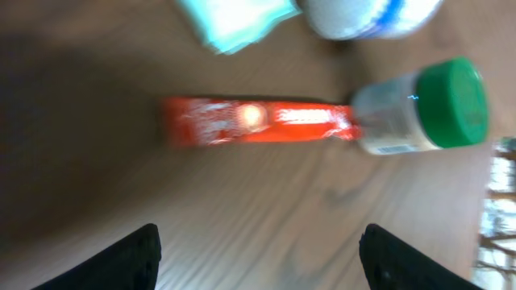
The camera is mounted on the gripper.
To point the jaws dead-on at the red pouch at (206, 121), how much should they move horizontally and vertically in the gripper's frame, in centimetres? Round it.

To line the gripper up with the red pouch at (206, 121) in its own frame, it should move 3 centimetres to the left and 2 centimetres up.

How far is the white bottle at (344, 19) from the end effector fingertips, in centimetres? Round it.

18 centimetres from the fingertips.

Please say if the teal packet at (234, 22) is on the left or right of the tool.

Left, judging by the image.

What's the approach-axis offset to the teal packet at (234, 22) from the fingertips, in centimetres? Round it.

Roughly 11 centimetres.

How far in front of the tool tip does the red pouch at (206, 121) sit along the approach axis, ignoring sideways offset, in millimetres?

65 millimetres from the fingertips.

